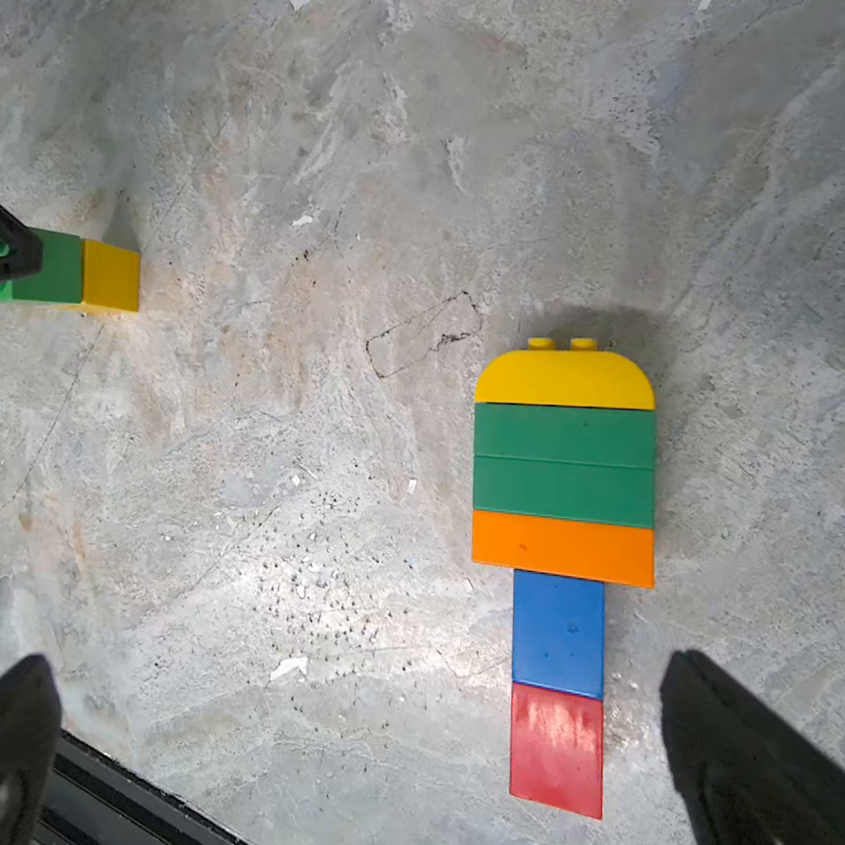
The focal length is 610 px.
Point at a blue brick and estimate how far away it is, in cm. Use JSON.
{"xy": [558, 604], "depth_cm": 22.4}
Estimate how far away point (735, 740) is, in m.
0.079
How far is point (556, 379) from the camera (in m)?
0.229
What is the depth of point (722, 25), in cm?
24.5
